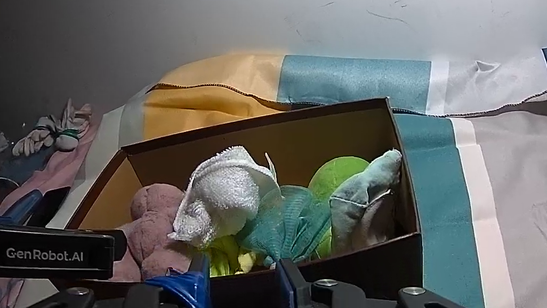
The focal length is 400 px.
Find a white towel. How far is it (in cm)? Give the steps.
Pixel: (225, 190)
Opposite edges: (181, 241), (254, 161)
Size in pixels = √((254 - 181)² + (241 - 161)²) = 108 px
Actual size ≈ 9.5 cm
Distance = focal length × actual size / size in pixels = 400 × 9.5 / 108 = 35.2 cm
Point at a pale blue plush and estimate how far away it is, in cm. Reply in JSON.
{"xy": [364, 185], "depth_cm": 27.5}
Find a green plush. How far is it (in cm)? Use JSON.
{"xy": [335, 169], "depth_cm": 37.7}
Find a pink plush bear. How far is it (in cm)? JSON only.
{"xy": [153, 206], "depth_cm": 39.0}
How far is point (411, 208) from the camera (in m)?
0.259
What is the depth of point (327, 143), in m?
0.434
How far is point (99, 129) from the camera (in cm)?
63.2
